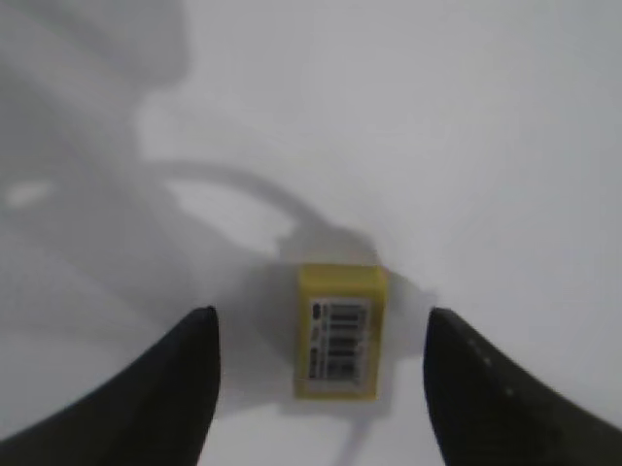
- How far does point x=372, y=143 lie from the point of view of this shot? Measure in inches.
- About 5 in
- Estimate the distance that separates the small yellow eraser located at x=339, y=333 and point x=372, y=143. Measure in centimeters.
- About 5 cm
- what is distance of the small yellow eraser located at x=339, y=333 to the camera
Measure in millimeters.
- About 118 mm
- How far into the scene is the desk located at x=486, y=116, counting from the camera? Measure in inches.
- About 5 in
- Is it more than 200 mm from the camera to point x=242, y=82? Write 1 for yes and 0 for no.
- 0
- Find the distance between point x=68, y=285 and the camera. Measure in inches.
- About 5 in
